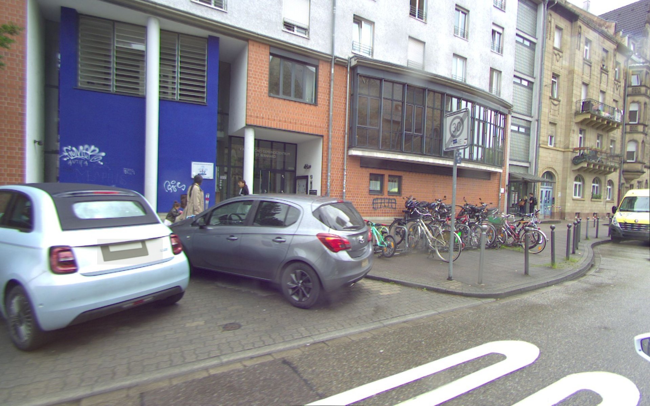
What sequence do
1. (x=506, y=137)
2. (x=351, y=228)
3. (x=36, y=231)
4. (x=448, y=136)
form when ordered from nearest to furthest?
(x=36, y=231)
(x=351, y=228)
(x=448, y=136)
(x=506, y=137)

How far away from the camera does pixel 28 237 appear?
3.18 metres

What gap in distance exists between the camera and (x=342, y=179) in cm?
1589

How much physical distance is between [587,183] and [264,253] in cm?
3375

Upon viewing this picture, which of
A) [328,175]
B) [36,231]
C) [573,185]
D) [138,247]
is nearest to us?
[36,231]

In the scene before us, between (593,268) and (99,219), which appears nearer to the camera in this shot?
(99,219)

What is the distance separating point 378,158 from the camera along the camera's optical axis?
17.2 metres

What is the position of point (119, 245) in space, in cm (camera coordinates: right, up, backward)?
(-213, -39, -342)

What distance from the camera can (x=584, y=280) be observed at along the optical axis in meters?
6.65

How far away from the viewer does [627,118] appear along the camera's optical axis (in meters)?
34.9

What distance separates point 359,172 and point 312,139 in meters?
2.80

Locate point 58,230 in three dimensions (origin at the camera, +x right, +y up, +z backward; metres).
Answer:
(-2.63, -0.24, -3.25)

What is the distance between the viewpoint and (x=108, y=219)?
140 inches

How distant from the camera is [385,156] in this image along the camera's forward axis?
16768 millimetres

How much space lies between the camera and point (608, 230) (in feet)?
48.9

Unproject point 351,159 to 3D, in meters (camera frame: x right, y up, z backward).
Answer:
(1.18, 2.15, -16.25)

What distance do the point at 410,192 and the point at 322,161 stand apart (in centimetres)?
585

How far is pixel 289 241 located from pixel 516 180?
2473 cm

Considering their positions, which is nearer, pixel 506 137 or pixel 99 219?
pixel 99 219

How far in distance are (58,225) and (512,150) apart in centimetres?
2654

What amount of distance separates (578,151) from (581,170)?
8.17 ft

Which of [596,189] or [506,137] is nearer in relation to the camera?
[506,137]

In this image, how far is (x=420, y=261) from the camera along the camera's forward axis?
24.3ft
